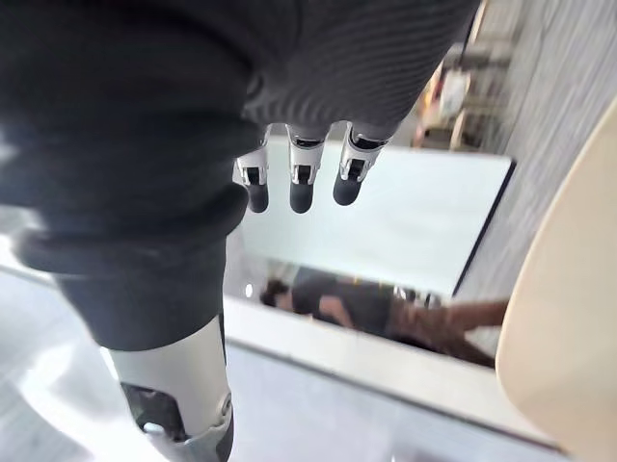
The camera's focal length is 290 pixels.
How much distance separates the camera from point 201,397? 7.7 cm
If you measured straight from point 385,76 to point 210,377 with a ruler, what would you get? 9.0 cm
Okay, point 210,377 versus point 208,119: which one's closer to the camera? Point 208,119
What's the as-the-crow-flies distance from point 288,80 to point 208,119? 2.6 cm
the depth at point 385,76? 6.9 cm
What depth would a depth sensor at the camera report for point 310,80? 6.8 cm
